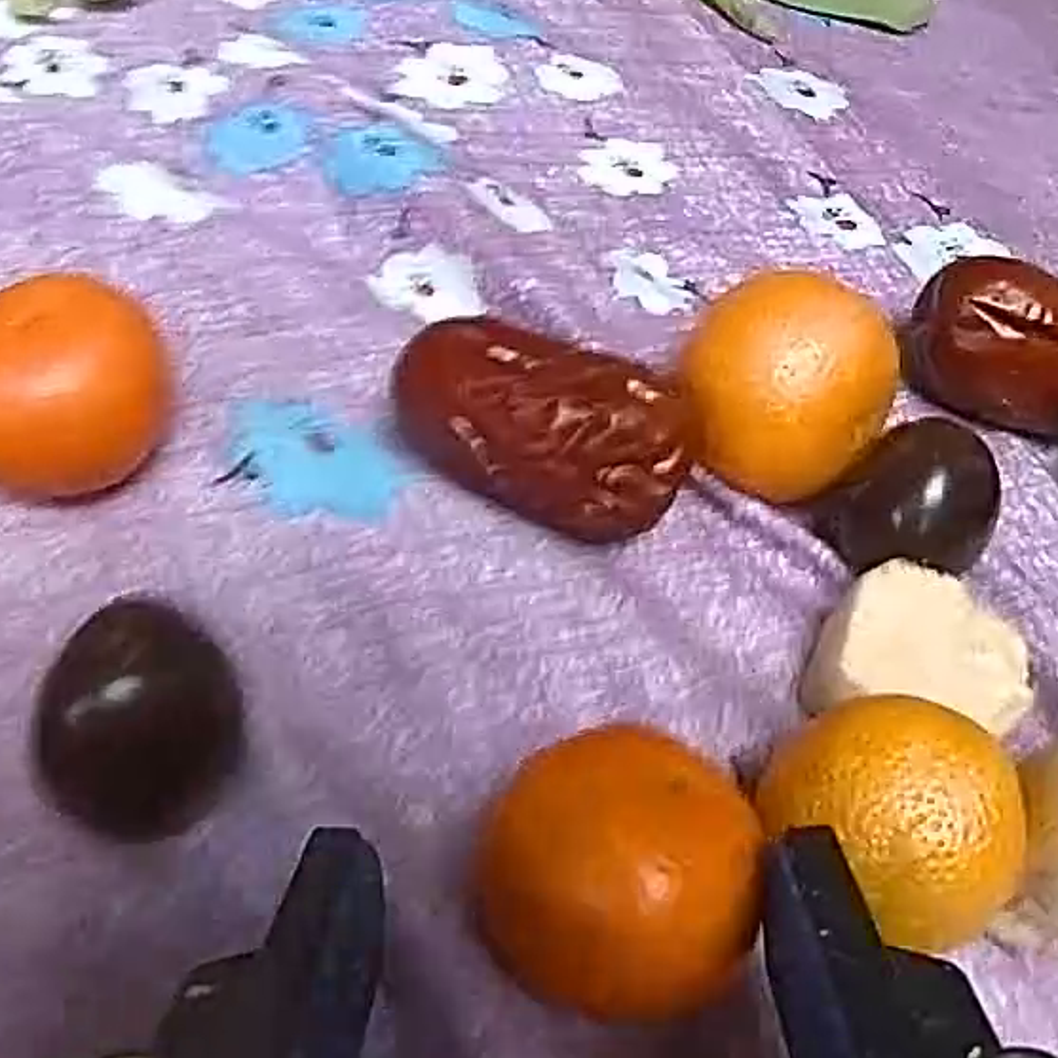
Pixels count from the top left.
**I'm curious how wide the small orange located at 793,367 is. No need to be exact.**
3 centimeters

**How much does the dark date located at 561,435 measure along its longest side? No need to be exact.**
4 centimeters

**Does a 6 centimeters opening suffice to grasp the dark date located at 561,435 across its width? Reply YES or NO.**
YES

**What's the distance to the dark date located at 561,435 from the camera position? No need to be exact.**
16 centimeters

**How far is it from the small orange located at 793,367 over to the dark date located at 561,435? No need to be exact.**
4 centimeters

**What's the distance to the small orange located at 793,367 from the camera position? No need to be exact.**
16 centimeters

